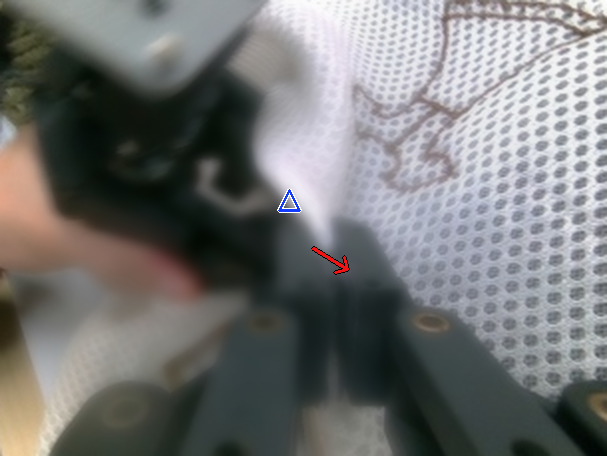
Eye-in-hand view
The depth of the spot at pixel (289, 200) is 11.6 cm.
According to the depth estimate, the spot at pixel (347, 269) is 8.6 cm from the camera.
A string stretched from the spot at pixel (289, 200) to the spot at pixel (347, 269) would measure 3.6 cm.
